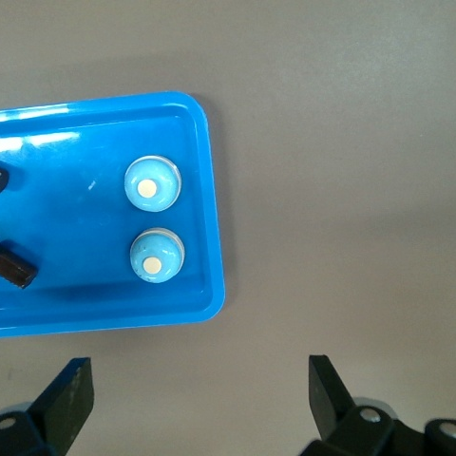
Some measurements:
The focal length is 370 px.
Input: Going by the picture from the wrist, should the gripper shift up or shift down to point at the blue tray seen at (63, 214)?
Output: It has to go up to point at the blue tray seen at (63, 214).
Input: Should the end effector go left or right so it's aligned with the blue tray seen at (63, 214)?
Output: Hmm, left.
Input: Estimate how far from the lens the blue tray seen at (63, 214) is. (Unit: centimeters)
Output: Looks like 43.9 cm.
